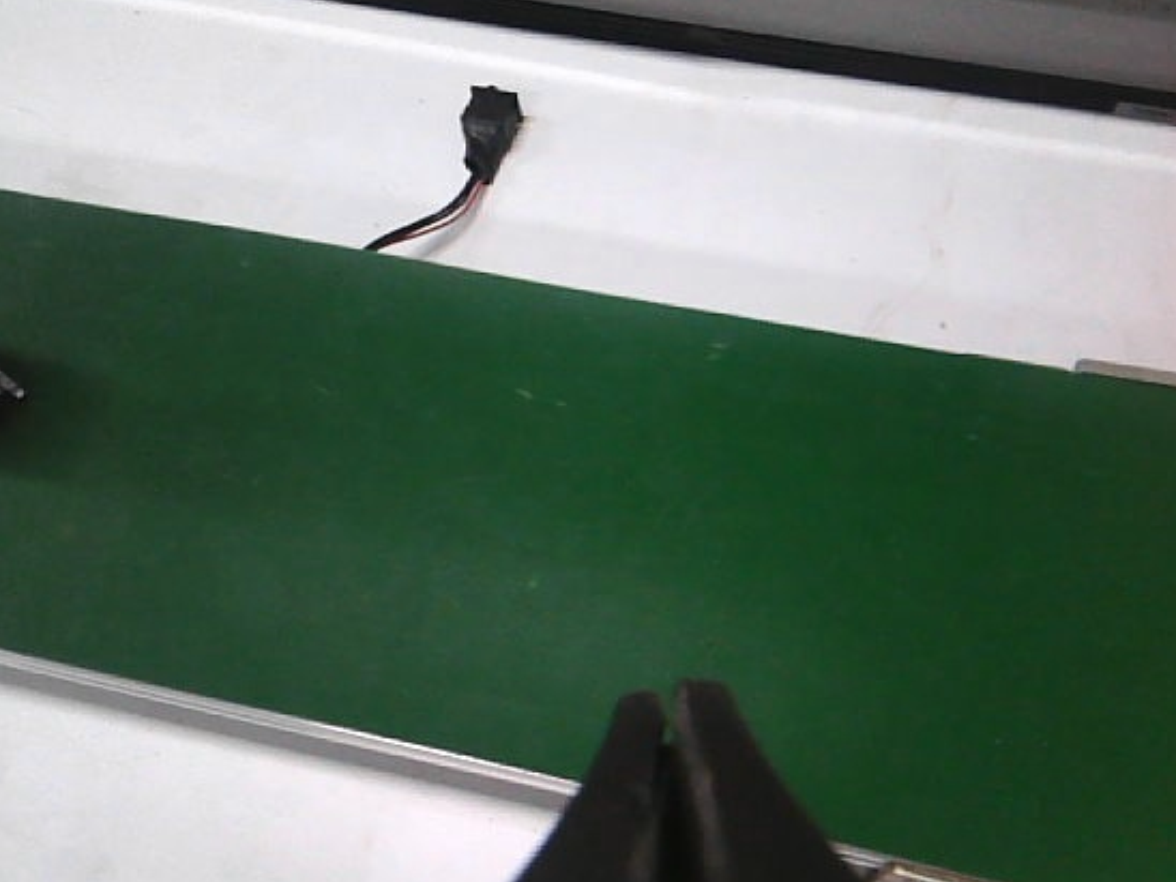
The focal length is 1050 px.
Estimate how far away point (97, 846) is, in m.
0.334
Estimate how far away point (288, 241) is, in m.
0.343
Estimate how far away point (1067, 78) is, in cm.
44.5
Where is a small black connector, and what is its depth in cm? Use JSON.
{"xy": [490, 121], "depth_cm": 43.8}
